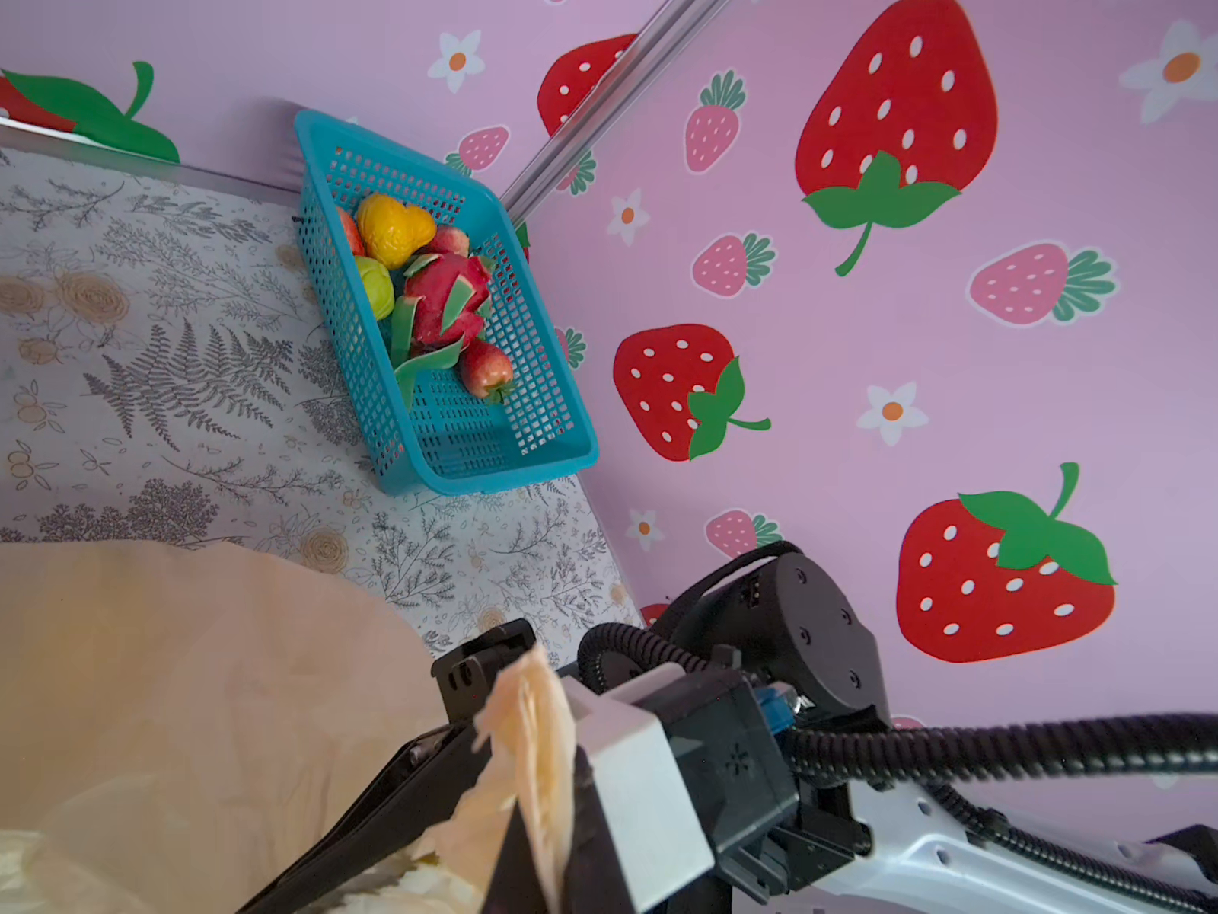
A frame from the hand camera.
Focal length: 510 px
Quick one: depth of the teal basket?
57.6 cm
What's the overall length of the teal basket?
36.0 cm
